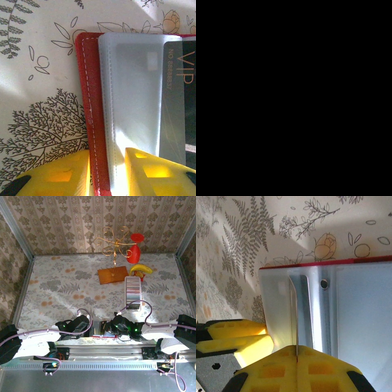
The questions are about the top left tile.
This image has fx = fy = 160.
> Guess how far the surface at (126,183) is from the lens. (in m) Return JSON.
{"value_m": 0.096}
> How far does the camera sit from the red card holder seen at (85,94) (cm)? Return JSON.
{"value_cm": 8.2}
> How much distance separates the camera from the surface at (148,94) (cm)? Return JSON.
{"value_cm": 9.4}
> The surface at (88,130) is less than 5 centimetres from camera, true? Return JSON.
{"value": false}
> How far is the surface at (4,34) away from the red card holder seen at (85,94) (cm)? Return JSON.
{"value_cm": 4.6}
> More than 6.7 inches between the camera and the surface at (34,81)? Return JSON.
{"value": false}
